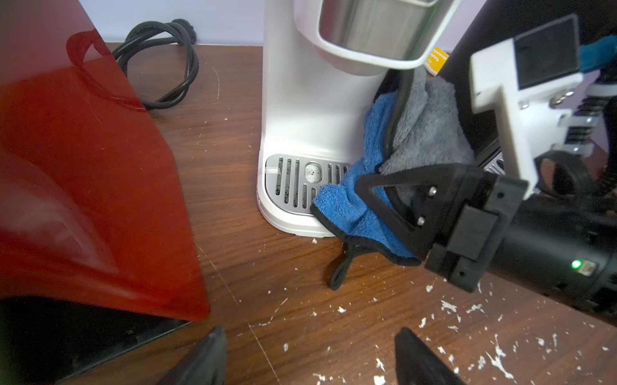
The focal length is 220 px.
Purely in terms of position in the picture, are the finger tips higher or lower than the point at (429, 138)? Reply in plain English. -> The finger tips are lower in the picture.
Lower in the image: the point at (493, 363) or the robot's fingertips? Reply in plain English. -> The point at (493, 363) is lower in the image.
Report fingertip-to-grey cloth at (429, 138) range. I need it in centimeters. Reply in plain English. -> From the fingertips, the distance to the grey cloth comes to 14.5 cm.
